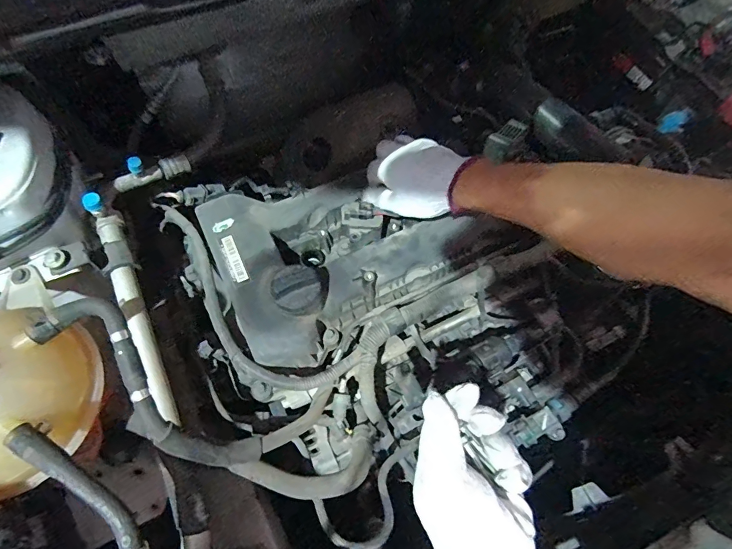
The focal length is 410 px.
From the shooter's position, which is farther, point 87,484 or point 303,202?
point 303,202

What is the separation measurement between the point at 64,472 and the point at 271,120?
639 millimetres

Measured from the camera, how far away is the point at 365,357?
45.3cm

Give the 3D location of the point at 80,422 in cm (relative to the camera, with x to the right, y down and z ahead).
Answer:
(-25.7, 13.2, 35.2)

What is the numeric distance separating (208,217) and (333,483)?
34.4cm

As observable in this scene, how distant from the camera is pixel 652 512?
43.8 centimetres

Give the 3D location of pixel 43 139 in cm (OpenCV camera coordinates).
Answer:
(-34.7, -14.5, 41.9)

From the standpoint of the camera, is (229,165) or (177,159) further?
(229,165)

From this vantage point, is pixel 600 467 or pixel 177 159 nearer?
pixel 177 159

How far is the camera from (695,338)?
1.832 ft

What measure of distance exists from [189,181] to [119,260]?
35.7 centimetres

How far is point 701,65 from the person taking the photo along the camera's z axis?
0.568m

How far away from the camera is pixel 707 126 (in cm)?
59.8

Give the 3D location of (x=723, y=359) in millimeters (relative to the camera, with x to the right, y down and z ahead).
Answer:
(438, 105, 545)

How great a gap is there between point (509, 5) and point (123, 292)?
27.87 inches

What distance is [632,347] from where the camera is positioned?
1.978ft

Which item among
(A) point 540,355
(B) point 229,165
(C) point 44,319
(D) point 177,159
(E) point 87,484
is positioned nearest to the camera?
(E) point 87,484

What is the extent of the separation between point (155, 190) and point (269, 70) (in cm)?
29.6

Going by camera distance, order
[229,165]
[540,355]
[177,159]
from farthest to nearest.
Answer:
[229,165] → [540,355] → [177,159]

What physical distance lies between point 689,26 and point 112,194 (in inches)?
31.09

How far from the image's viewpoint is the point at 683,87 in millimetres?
597

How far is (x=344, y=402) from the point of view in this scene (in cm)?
49.3

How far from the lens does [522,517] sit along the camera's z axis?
321mm
